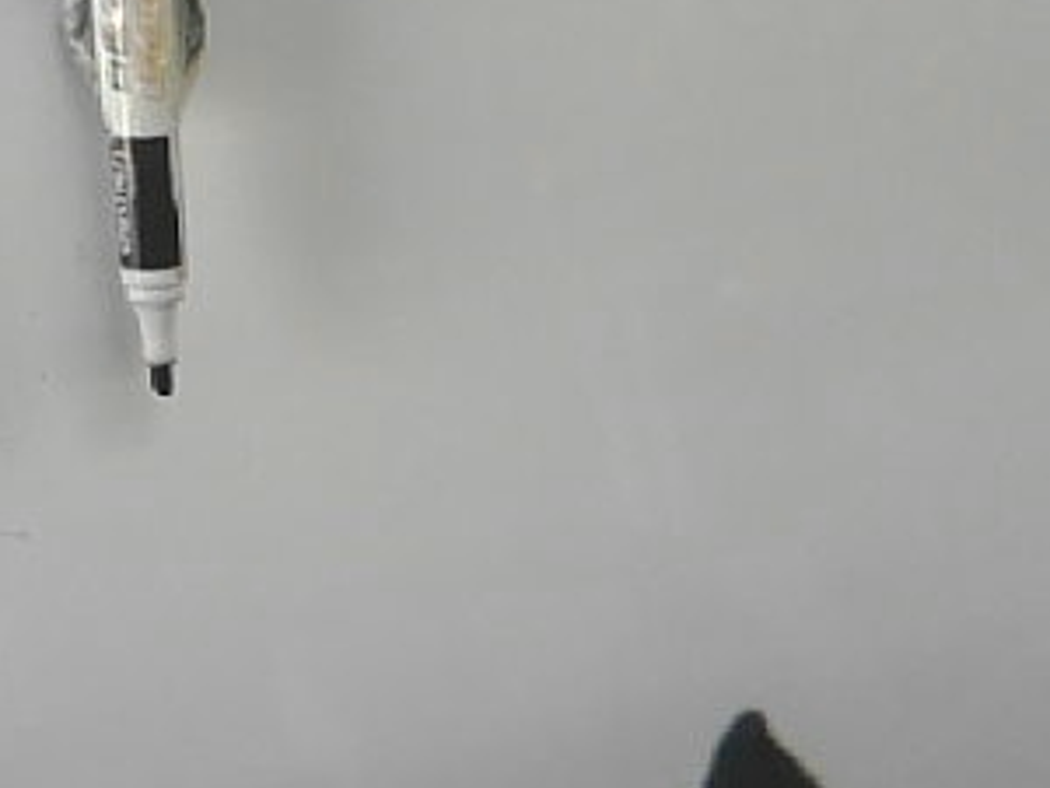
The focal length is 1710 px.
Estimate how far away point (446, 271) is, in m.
0.404
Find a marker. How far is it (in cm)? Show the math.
Pixel: (148, 47)
Opposite edges: (94, 76), (188, 67)
Apparent size = √((188 − 94)² + (76 − 67)²) = 94 px
Actual size ≈ 2.0 cm
Depth = focal length × actual size / apparent size = 1710 × 2.0 / 94 = 36.4 cm
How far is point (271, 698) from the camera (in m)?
0.441
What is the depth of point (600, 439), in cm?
42.8
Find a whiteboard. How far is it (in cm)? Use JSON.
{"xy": [817, 225], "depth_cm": 41.5}
